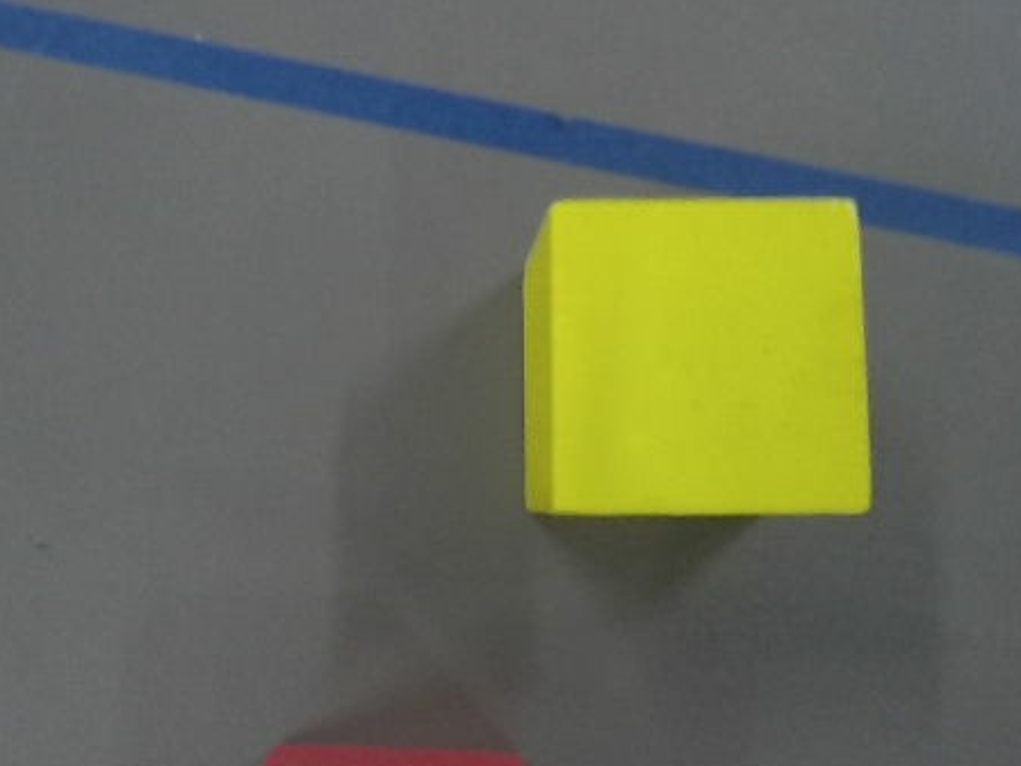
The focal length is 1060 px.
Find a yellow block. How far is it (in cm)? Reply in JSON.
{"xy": [696, 331], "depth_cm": 16.7}
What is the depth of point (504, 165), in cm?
21.9
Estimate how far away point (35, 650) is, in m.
0.21
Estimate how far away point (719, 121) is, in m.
0.22
